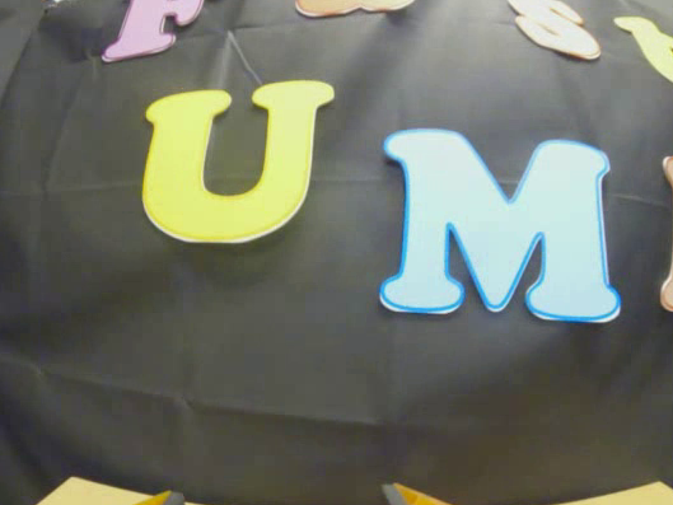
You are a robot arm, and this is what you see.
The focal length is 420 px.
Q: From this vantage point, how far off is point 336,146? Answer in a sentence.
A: It's roughly 701 millimetres from the lens.
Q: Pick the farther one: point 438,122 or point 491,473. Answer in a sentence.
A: Point 438,122 is farther.
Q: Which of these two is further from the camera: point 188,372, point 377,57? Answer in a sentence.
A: That's point 377,57.
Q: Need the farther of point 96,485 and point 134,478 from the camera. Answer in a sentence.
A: Point 134,478 is further away.
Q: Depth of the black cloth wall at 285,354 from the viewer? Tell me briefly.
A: Looks like 621 millimetres.
